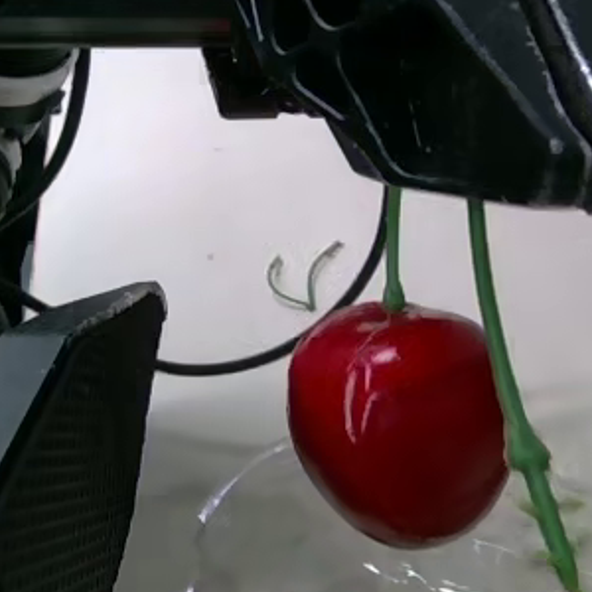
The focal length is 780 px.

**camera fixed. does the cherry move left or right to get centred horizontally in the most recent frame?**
left

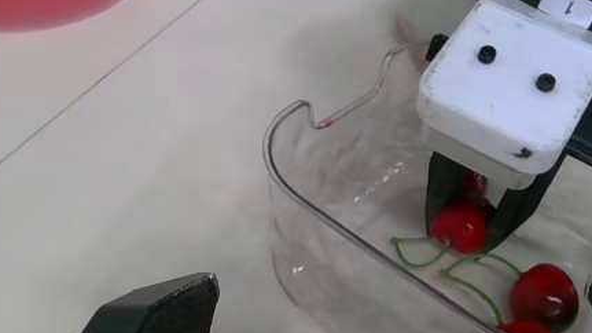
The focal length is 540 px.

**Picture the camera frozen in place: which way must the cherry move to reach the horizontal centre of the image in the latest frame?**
left

